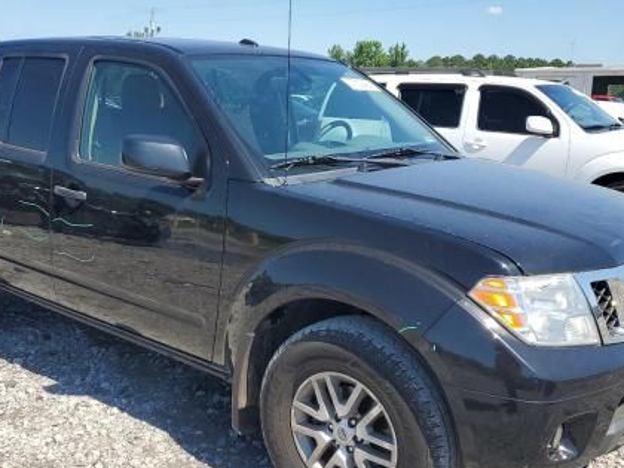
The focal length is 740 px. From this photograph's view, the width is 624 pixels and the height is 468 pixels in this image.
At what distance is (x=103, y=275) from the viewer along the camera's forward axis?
11.7ft

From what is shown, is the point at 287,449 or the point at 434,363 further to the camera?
the point at 287,449

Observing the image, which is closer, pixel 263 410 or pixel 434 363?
pixel 434 363

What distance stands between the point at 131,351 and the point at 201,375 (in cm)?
59

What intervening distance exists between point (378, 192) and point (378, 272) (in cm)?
45

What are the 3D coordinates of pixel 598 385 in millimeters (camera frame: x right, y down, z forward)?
(934, 498, 2452)

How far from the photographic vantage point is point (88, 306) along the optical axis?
3756mm

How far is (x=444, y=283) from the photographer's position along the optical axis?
2499 mm

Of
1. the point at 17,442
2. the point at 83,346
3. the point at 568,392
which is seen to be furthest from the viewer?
the point at 83,346

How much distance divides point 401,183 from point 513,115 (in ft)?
18.3

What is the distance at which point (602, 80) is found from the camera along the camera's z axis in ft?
144

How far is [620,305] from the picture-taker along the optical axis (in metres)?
2.61

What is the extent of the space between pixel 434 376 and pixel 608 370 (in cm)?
56

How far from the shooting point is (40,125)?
389cm

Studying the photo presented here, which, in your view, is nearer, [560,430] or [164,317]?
[560,430]

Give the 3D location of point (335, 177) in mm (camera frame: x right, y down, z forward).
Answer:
(96, -238, 3170)

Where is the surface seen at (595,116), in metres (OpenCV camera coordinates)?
(3.08, -1.27, 8.37)

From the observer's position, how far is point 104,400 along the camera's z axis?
397cm

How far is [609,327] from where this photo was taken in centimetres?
255

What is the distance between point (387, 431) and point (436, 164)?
143cm

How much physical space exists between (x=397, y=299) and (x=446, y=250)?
9.2 inches

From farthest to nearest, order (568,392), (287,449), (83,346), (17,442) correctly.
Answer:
(83,346) > (17,442) > (287,449) > (568,392)

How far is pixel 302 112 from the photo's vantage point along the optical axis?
359 centimetres
